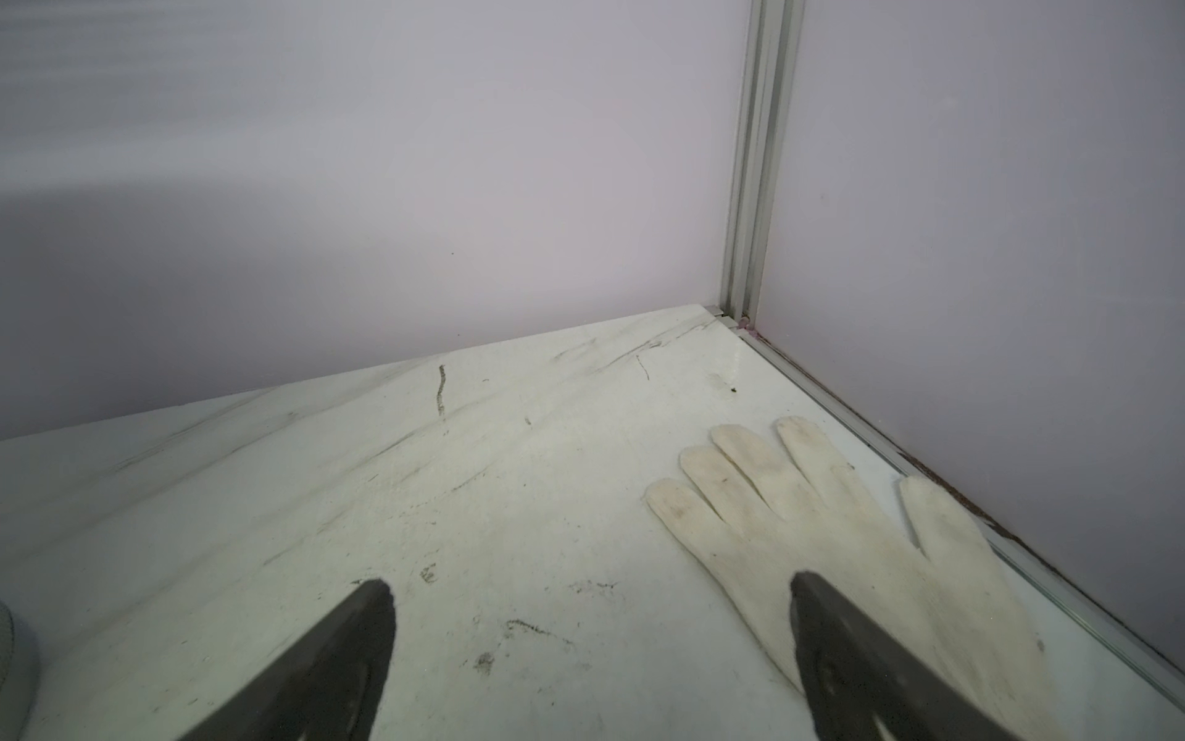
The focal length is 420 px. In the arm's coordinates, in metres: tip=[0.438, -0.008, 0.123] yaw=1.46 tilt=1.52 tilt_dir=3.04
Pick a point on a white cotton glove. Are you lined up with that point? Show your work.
White cotton glove: pixel (834, 533)
Where the gripper would land, going straight down: below the image
Offset right in the image ≈ 0.127 m
Offset up in the image ≈ 0.092 m
Image right, in the arm's axes = (cos(yaw), sin(yaw)) = (cos(1.46), sin(1.46)) = (0.111, 0.994)
Image up, in the arm's axes = (-sin(yaw), cos(yaw)) = (-0.994, 0.111)
Move = offset right · image right + offset up · image up = 0.127 · (0.111, 0.994) + 0.092 · (-0.994, 0.111) = (-0.077, 0.136) m
Goal = tip + move = (0.438, -0.008) + (-0.077, 0.136) = (0.361, 0.128) m
Length of the move = √((-0.077)² + 0.136²) = 0.156 m
Lined up (within 0.02 m)? 0.156 ≥ 0.02, so no
